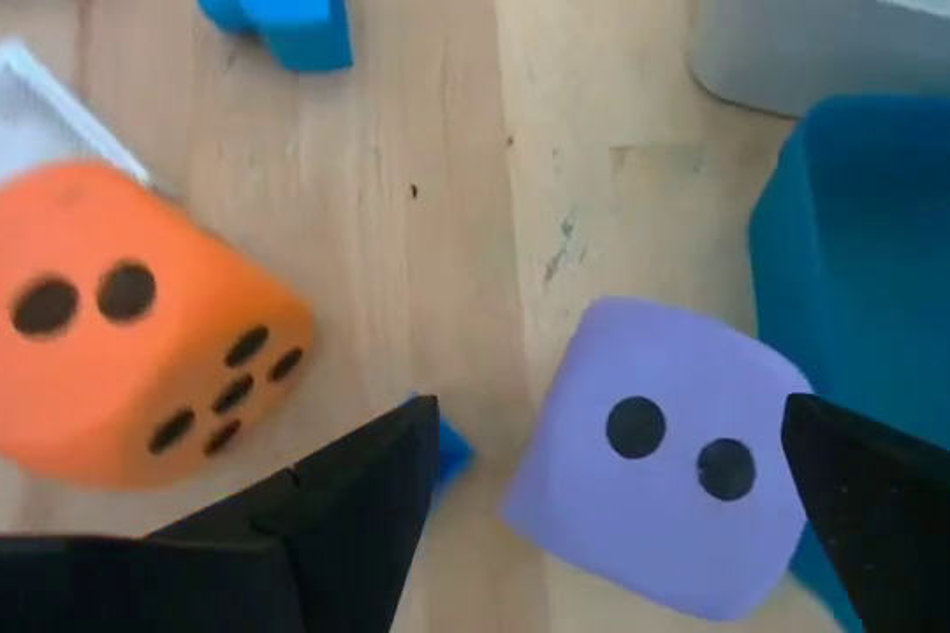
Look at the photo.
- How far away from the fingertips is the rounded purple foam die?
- 5.1 cm.
